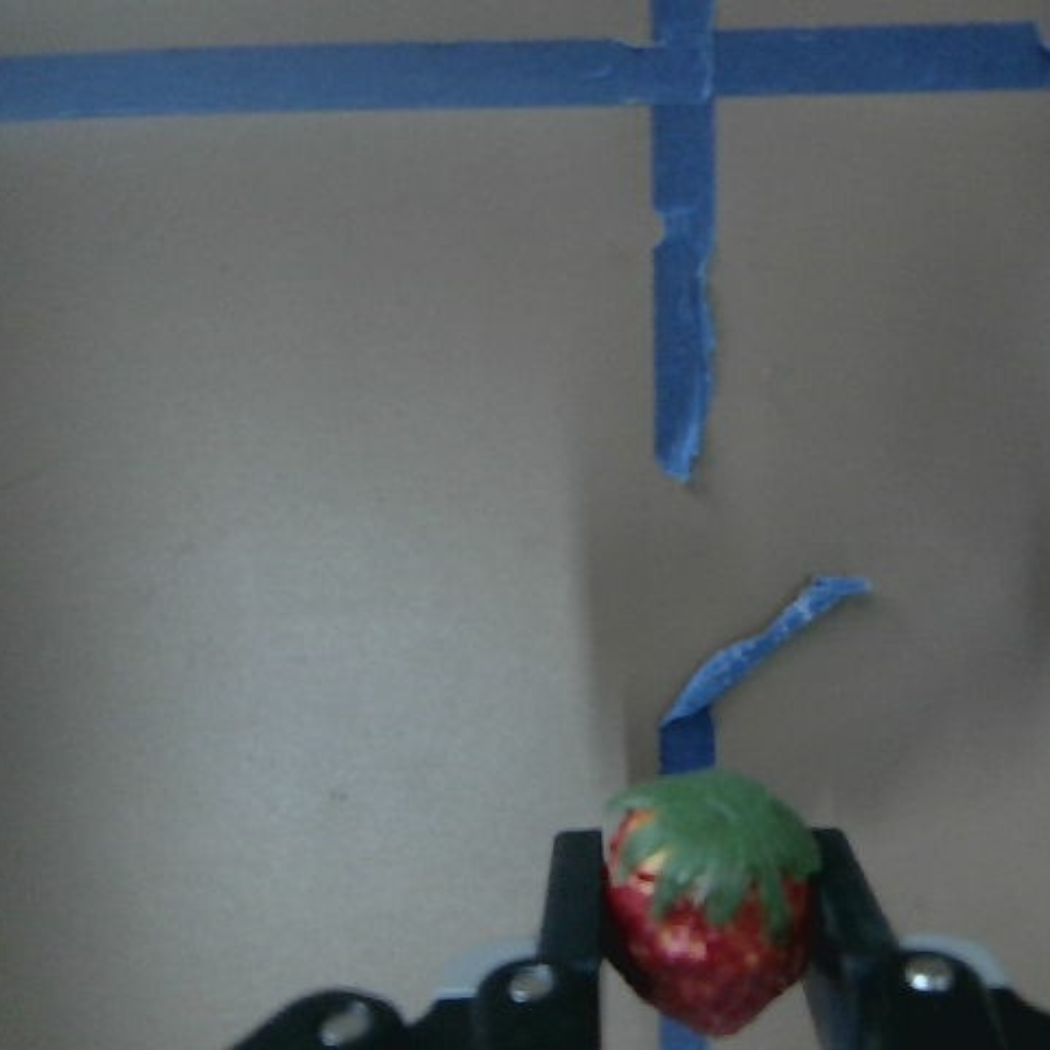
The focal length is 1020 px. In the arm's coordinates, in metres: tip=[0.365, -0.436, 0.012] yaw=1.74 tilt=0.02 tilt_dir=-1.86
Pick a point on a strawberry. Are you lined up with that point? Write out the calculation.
Strawberry: at (709, 865)
Going straight down, the gripper lands at: (699, 894)
Error right in the image ≈ 0.000 m
Error up in the image ≈ 0.018 m
Image right, in the arm's axes = (cos(yaw), sin(yaw)) = (cos(1.74), sin(1.74)) = (-0.168, 0.986)
Image up, in the arm's axes = (-sin(yaw), cos(yaw)) = (-0.986, -0.168)
Move = error right × image right + error up × image up = 0.000 × (-0.168, 0.986) + 0.018 × (-0.986, -0.168) = (-0.018, -0.003) m
Goal = tip + move = (0.365, -0.436) + (-0.018, -0.003) = (0.347, -0.439) m
Length of the move = √((-0.018)² + (-0.003)²) = 0.018 m
Lined up (within 0.02 m)? 0.018 < 0.02, so yes
